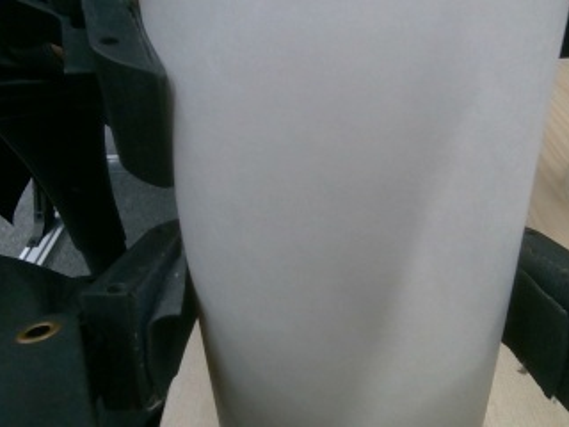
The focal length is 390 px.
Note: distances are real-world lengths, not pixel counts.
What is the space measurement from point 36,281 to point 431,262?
38.8 centimetres

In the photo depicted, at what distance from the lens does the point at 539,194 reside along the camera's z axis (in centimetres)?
26.7

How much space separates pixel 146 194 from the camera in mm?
1173

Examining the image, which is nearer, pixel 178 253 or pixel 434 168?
pixel 434 168

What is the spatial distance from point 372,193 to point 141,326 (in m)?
0.044

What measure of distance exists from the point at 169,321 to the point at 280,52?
0.160 ft

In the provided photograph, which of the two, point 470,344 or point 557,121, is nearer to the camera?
point 470,344

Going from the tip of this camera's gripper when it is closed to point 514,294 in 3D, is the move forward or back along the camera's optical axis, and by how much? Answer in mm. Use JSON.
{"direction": "back", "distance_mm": 35}

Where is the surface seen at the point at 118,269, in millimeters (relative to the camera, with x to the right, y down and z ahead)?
(-30, 10, 72)

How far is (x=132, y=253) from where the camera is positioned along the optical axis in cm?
7.8

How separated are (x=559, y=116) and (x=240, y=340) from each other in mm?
371

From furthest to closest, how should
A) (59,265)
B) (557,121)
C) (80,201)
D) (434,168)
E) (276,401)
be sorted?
(59,265), (80,201), (557,121), (276,401), (434,168)

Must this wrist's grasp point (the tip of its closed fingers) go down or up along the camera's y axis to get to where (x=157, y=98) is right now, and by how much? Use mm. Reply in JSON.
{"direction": "up", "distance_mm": 24}

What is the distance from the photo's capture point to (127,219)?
1.113 meters

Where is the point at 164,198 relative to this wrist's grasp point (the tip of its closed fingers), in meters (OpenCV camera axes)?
(-0.365, -0.051, 1.042)

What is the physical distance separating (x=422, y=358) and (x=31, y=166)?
43.6cm

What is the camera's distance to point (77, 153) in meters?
0.384

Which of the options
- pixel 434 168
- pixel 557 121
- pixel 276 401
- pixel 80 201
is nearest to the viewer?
pixel 434 168

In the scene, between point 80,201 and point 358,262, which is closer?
point 358,262

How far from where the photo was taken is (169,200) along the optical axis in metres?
1.148

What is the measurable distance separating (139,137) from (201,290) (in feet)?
0.094

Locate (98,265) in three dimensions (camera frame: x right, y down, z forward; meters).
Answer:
(-0.233, 0.066, 0.495)

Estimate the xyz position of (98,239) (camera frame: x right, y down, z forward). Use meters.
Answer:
(-0.221, 0.031, 0.469)

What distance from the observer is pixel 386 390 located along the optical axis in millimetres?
66

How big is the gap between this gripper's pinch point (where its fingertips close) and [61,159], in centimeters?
36.2

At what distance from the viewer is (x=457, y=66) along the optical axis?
0.150 ft

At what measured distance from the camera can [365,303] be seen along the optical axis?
0.193ft
